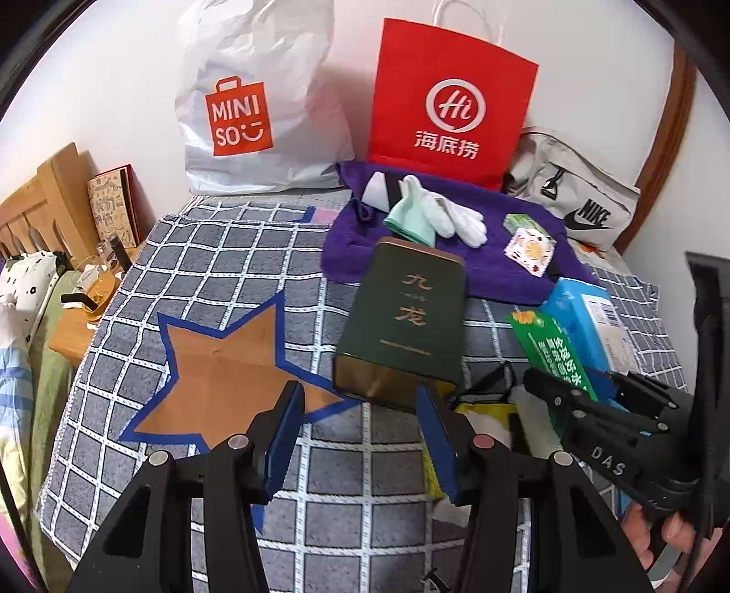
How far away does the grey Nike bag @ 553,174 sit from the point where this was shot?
approximately 0.352 meters
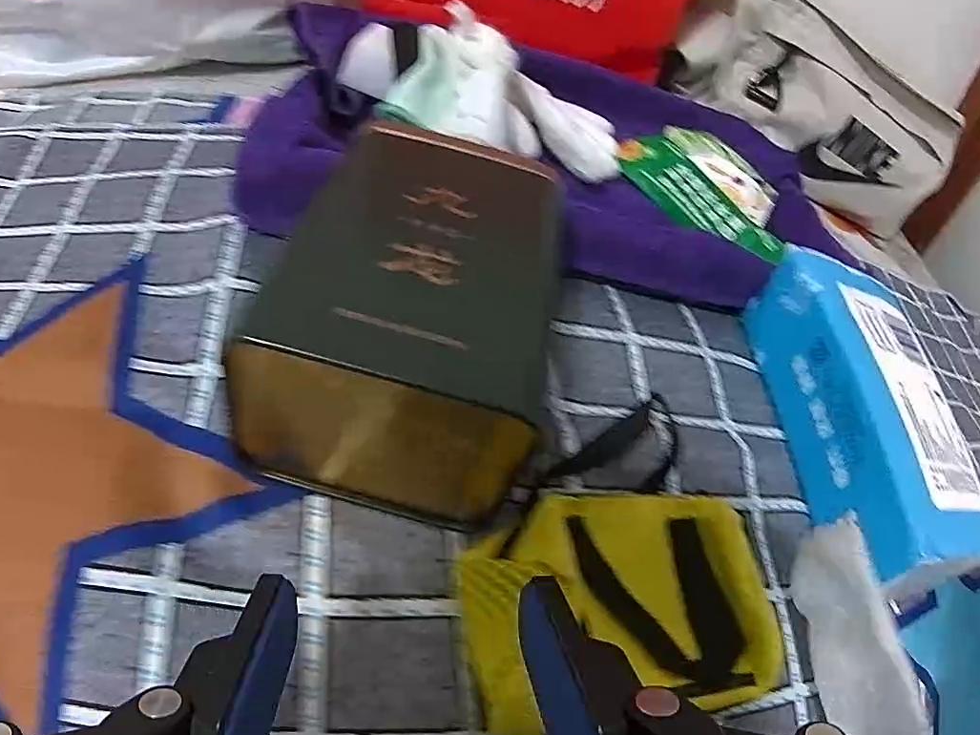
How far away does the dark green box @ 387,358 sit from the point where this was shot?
approximately 0.130 meters
